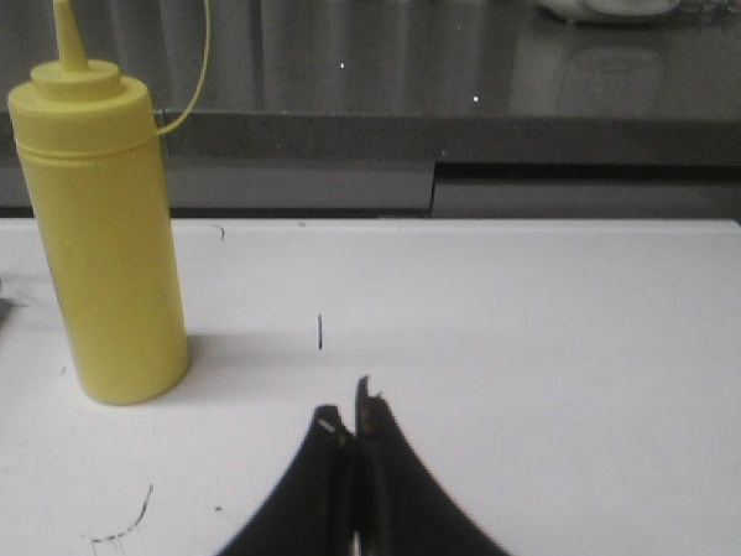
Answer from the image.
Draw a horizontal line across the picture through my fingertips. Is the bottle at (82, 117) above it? yes
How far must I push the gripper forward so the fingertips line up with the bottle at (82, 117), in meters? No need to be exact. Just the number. 0.17
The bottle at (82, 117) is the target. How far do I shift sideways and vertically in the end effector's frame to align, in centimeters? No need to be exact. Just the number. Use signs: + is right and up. -11, 5
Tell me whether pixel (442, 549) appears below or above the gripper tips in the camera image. below
